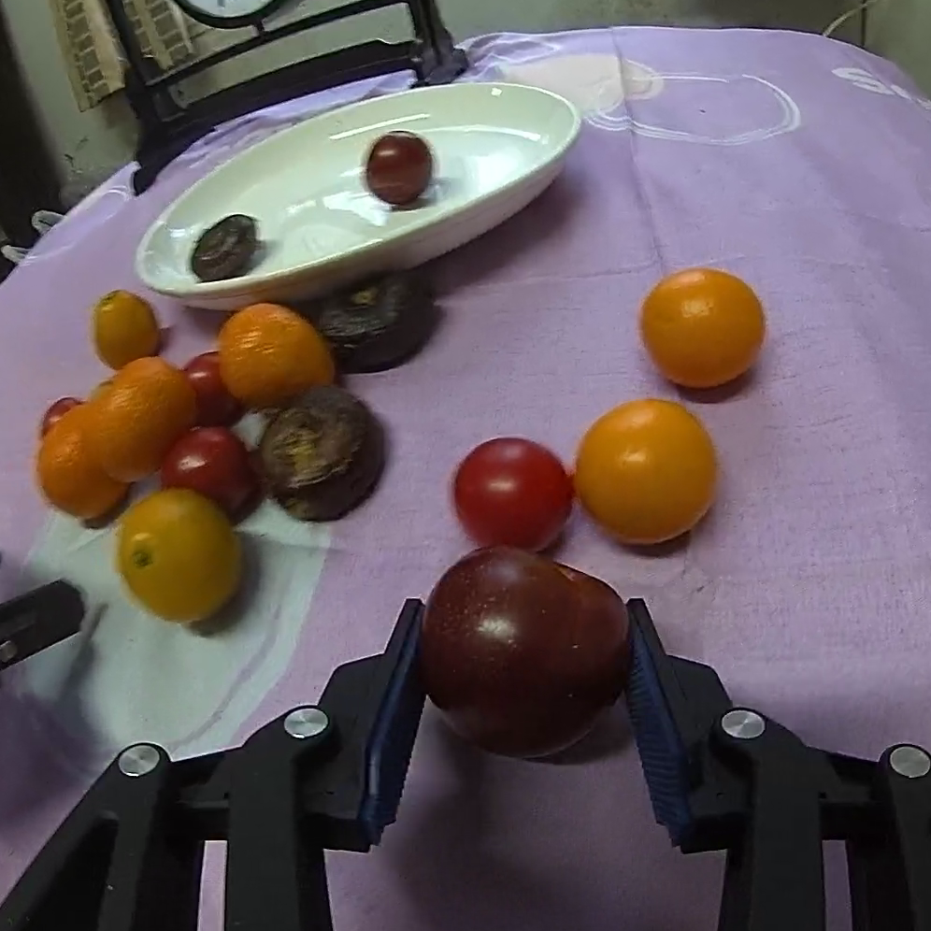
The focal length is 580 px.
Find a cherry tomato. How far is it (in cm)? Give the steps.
Pixel: (510, 488)
Edges: (452, 487), (572, 499)
Size in pixels = √((572 - 452)² + (499 - 487)²) = 121 px
True size ≈ 3.0 cm
Depth = focal length · true size / size in pixels = 580 · 3.0 / 121 = 14.4 cm
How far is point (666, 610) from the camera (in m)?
0.134
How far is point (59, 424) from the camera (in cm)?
16.8
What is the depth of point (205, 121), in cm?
48.0
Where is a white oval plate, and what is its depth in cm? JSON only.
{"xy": [500, 142], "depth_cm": 30.8}
